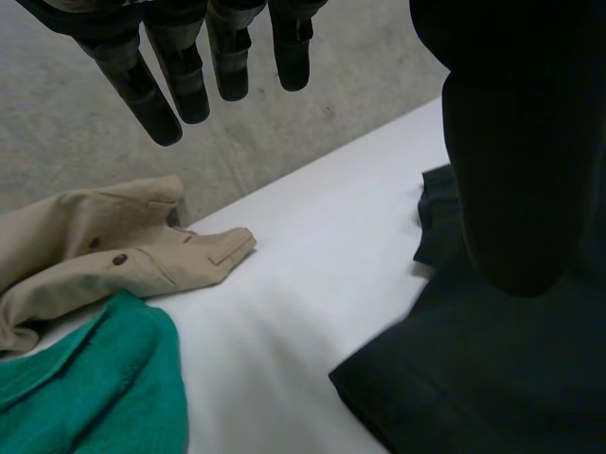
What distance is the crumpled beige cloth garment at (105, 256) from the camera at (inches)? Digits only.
16
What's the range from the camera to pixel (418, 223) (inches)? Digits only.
14
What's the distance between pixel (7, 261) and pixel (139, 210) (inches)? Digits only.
6
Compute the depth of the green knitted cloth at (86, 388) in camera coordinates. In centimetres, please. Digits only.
26
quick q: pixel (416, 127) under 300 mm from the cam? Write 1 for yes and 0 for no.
0
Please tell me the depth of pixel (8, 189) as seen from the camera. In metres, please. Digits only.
0.51
